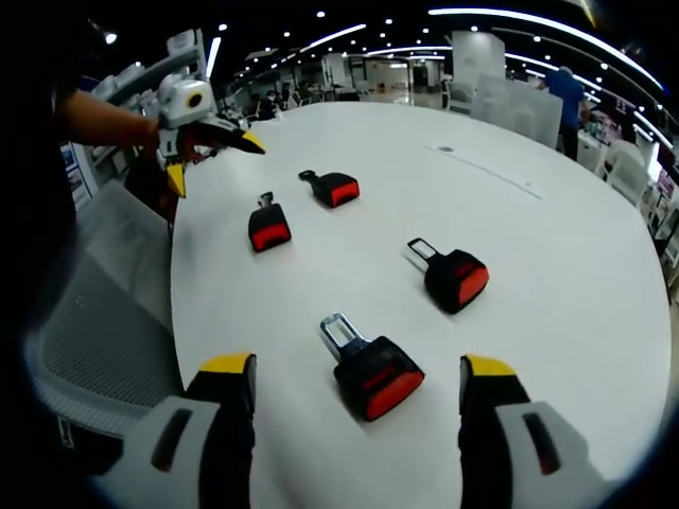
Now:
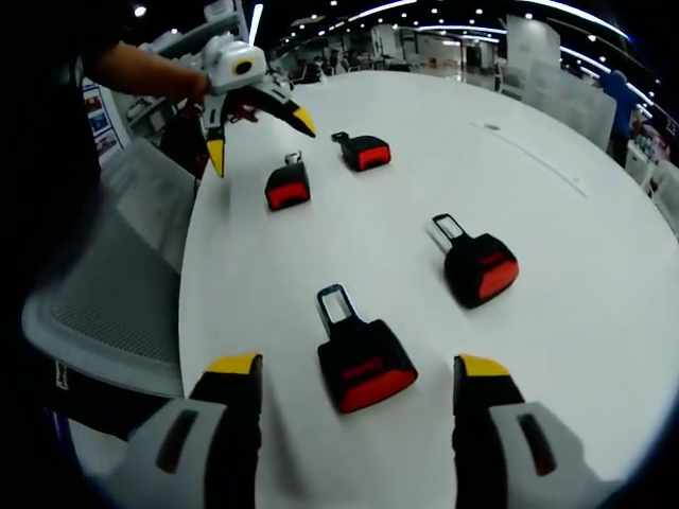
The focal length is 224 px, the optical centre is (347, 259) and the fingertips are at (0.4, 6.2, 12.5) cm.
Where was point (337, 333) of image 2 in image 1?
[346, 355]
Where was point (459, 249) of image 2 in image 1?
[435, 267]
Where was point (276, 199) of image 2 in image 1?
[260, 242]
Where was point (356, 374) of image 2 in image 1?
[375, 382]
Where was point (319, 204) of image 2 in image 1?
[300, 241]
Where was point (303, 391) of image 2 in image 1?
[326, 412]
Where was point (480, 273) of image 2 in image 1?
[457, 283]
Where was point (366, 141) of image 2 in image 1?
[335, 178]
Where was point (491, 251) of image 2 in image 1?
[463, 264]
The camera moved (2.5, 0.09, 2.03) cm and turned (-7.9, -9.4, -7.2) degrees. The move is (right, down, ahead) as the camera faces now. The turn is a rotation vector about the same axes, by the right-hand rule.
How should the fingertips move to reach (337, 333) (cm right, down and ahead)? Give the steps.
Same point in image 1: (346, 355)
Lens distortion: small
Corrected for the turn = (346, 355) rotated by (7.9, 9.4, 7.2) degrees = (372, 322)
Shift in x = 372 - 337 = 35 px
Pixels from centre = 372 - 347 = 25 px
Depth = (focal length · move right - pixels from centre · move ahead) / shift = (224 · 2.5 - 25 · 2.03) / 35 = (560 - 50.75) / 35 = 509.25 / 35 = 14.6 cm
Right of the camera ≈ -0.6 cm
Down from the camera ≈ 5.0 cm
From the fingertips = (right, down, depth) - fingertips = (-0.6, 5.0, 14.6) - (0.4, 6.2, 12.5) = (-1.0, -1.2, 2.1) cm
If I closed now, would that point be between the fingertips? no
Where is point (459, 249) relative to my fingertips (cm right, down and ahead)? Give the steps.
Same point in image 1: (435, 267)
Lens distortion: too large to triangulate
Depth by eye ≈ 15.1 cm
Right of the camera ≈ 8.3 cm
Down from the camera ≈ -0.7 cm
From the fingertips = (right, down, depth) - fingertips = (8.3, -0.7, 15.1) - (0.4, 6.2, 12.5) = (7.9, -6.9, 2.6) cm
If I closed now, would that point be between the fingertips? no
